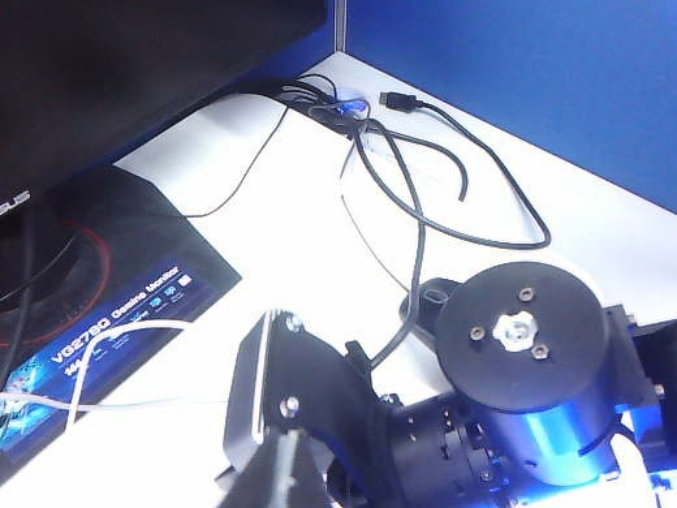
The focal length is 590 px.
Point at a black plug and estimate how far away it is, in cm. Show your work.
Location: (404, 103)
Endpoints: (381, 99), (422, 105)
Span in the image = √((422 − 381)² + (105 − 99)²) = 41 px
True span ≈ 5.4 cm
Depth = focal length × true span / span in the image = 590 × 5.4 / 41 = 77.7 cm
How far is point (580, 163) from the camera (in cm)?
69.8
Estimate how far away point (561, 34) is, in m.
0.621
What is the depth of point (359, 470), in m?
0.244
